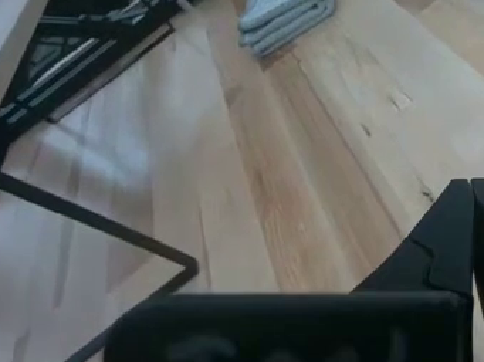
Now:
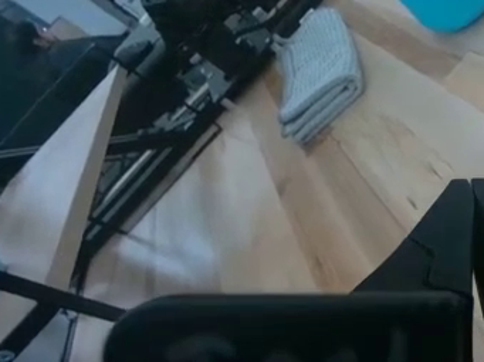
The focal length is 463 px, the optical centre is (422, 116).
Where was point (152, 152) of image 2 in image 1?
[95, 41]
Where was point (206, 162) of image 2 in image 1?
[153, 61]
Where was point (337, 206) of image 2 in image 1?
[287, 124]
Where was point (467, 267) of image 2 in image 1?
on the gripper
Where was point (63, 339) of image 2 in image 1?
out of view
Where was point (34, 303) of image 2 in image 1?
out of view
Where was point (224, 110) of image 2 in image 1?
[180, 10]
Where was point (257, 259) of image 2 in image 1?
[195, 165]
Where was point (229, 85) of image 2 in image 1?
out of view
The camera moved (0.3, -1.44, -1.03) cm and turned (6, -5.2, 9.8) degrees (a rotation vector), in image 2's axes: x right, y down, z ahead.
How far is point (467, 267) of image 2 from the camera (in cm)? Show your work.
Match in image 1: it moves with the camera, so can't triangulate
Estimated depth ≈ 6.5 cm
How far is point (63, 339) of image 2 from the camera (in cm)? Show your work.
Match in image 1: out of view, so can't triangulate
Estimated depth ≈ 55.7 cm
